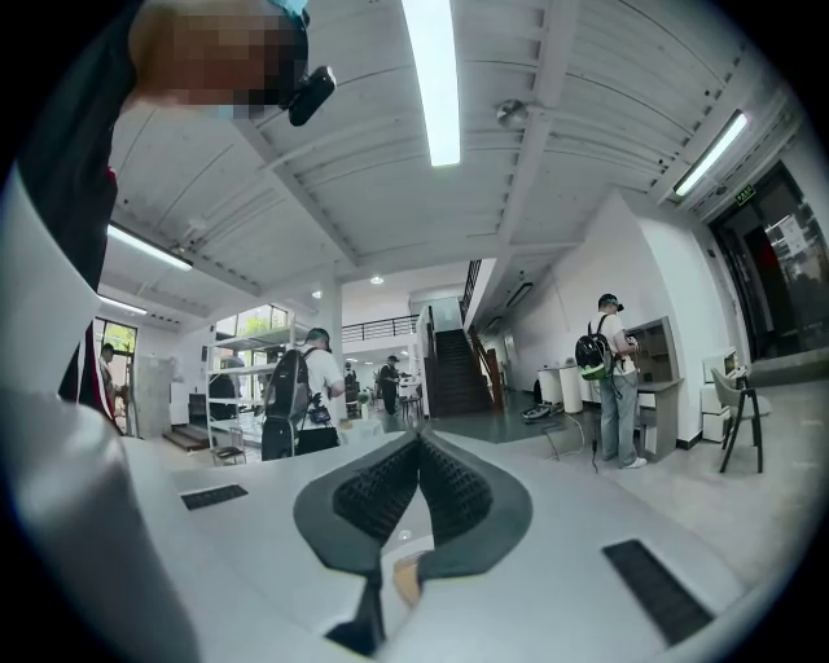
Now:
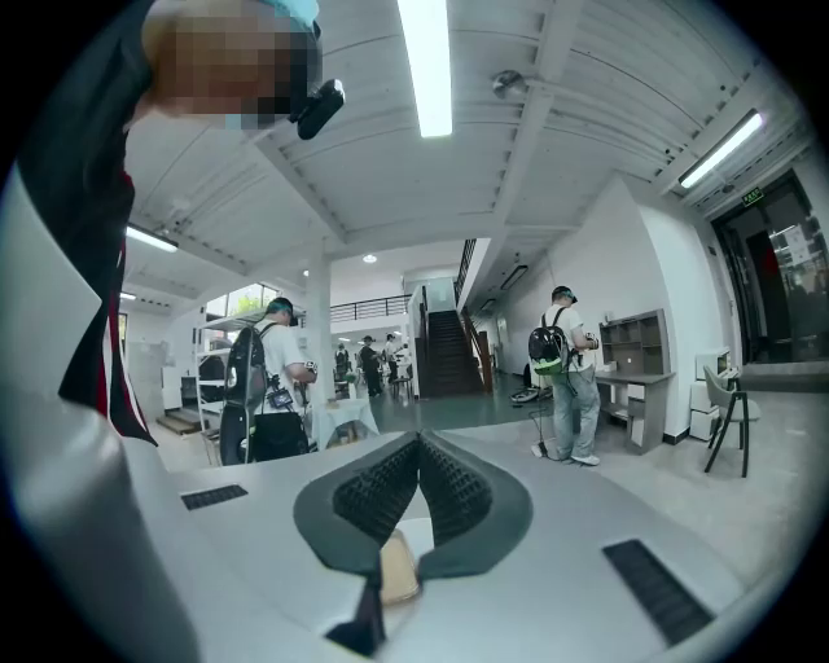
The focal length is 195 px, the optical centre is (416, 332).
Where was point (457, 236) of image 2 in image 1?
[464, 257]
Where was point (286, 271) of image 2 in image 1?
[298, 292]
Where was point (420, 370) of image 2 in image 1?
[429, 390]
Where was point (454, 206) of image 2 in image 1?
[460, 229]
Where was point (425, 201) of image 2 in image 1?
[433, 225]
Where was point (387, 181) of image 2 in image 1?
[397, 207]
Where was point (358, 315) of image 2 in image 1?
[365, 335]
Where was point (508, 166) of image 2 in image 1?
[511, 189]
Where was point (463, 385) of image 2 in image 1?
[472, 403]
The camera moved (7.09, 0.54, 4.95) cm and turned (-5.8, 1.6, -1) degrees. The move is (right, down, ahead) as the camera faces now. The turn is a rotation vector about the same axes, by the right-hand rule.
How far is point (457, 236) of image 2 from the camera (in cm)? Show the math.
Match in image 1: (464, 257)
Lens distortion: small
Corrected for the turn = (464, 257) rotated by (5.8, -1.6, 1) degrees = (462, 235)
Disparity in x = 462 - 457 = 5 px, too small to triangulate
Depth by eye ≈ 260.8 cm
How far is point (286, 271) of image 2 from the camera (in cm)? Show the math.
Match in image 1: (298, 292)
Lens distortion: too large to triangulate
Depth by eye ≈ 292.7 cm
